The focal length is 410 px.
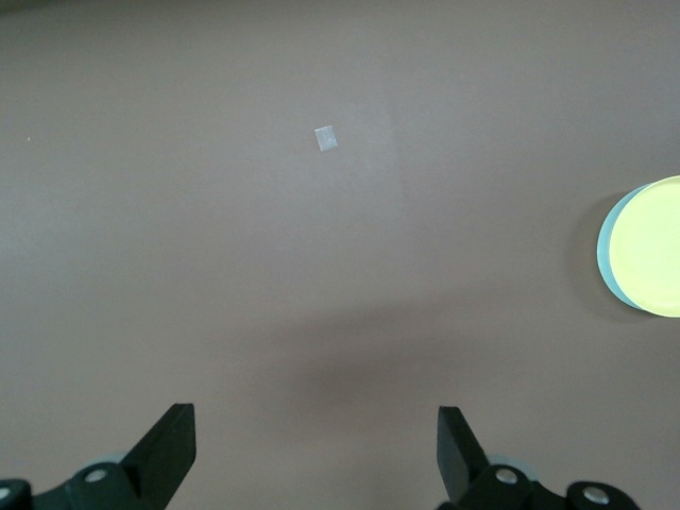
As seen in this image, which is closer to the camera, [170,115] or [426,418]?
[170,115]

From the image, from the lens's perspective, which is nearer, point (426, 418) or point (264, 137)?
point (264, 137)

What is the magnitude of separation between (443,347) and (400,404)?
105 mm

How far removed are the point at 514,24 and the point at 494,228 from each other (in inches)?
10.47

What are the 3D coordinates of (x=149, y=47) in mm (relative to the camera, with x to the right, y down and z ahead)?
(-262, -287, 551)

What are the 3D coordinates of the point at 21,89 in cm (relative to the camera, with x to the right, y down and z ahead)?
(-44.4, -23.4, 56.4)

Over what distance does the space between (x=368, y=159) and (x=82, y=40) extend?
16.52 inches

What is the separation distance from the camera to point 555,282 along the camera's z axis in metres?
0.571

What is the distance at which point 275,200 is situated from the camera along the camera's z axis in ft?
1.872

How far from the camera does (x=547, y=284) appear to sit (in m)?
0.572

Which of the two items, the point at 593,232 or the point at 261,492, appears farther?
the point at 261,492

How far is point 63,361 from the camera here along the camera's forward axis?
0.609 metres

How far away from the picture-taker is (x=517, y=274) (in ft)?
1.874

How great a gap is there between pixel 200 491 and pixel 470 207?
1.916 ft

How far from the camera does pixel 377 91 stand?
54.8 cm

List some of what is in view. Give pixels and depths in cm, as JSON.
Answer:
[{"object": "yellow plate", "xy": [650, 247], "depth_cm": 54.7}]

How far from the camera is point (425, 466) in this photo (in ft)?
1.988

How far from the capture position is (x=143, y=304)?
0.595 meters
